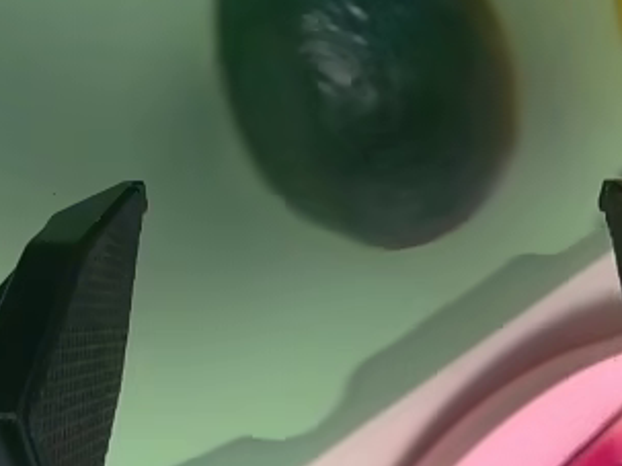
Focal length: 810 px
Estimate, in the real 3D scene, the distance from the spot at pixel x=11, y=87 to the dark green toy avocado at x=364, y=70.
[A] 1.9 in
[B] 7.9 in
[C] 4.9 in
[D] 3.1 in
[D] 3.1 in
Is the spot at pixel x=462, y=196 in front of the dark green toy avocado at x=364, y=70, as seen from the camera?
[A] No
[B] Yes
[A] No
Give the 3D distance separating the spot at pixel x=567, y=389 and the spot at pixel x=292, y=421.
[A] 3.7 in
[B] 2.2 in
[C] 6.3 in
[A] 3.7 in
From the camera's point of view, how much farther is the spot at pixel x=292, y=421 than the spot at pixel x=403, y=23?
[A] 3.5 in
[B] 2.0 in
[A] 3.5 in
